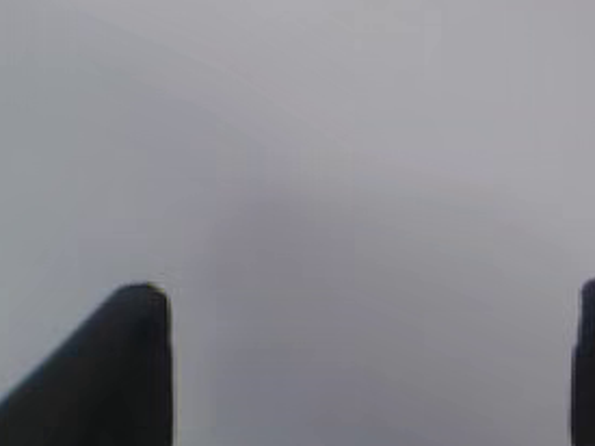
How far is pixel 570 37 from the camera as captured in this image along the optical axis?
0.848ft

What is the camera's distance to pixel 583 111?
263 mm

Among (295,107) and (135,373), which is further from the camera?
(295,107)

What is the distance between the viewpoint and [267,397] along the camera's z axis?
268 mm

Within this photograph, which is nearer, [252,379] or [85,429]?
[85,429]

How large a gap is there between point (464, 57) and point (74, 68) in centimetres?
9.3

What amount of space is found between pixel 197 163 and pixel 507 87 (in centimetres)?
7.8

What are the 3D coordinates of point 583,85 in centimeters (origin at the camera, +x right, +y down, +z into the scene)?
(7.1, -3.4, 26.1)

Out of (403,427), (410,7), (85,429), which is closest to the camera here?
(85,429)

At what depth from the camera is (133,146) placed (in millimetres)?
253

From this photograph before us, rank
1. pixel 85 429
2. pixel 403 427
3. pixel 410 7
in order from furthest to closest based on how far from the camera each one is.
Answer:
1. pixel 403 427
2. pixel 410 7
3. pixel 85 429

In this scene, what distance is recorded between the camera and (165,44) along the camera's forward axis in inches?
9.78

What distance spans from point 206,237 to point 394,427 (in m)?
0.067

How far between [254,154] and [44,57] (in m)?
0.054

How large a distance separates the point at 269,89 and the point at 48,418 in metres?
0.168

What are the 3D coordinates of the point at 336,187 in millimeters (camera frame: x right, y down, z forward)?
(9, -9, 260)

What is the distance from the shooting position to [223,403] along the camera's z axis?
267 millimetres

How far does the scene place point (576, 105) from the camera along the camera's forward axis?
26.2cm

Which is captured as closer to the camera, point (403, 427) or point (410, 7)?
point (410, 7)

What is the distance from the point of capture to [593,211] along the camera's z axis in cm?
26.8

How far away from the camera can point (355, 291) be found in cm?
26.5

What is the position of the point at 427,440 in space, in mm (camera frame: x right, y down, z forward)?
(33, 54, 275)

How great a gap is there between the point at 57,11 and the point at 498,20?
10.5 centimetres
